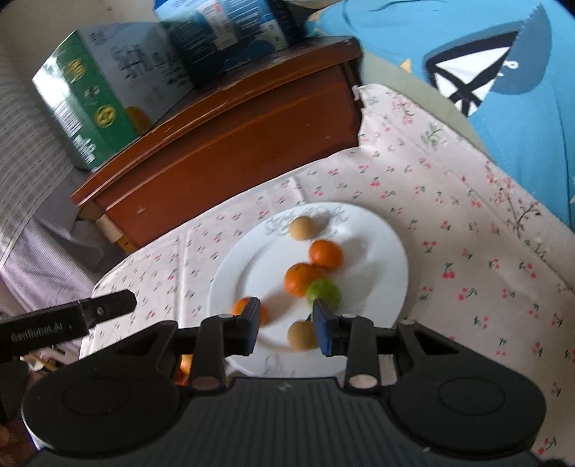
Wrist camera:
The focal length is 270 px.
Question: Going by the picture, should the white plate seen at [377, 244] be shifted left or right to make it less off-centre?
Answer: Left.

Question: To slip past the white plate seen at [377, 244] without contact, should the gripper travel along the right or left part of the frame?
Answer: Left.

